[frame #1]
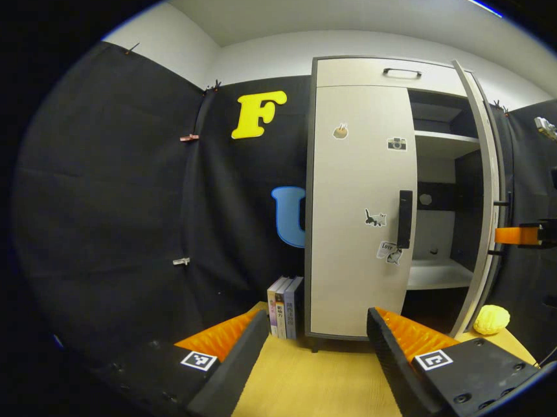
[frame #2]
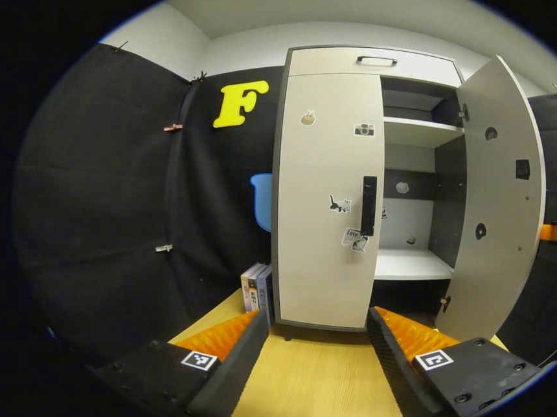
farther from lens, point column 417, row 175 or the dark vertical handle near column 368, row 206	point column 417, row 175
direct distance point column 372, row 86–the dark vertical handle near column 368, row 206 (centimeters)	36.6
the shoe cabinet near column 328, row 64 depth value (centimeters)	44.6
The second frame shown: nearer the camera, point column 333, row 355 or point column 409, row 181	point column 333, row 355
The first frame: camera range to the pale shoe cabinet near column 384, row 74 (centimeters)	41.8
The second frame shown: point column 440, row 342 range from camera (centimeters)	6.2
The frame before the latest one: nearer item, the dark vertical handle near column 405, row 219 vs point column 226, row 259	dark vertical handle near column 405, row 219
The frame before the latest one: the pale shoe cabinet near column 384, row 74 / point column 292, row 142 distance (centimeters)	57.0
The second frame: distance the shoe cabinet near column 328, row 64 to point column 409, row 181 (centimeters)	54.9
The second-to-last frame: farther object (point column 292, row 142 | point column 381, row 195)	point column 292, row 142
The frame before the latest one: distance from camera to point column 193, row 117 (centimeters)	104.7
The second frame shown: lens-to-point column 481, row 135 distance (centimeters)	26.3
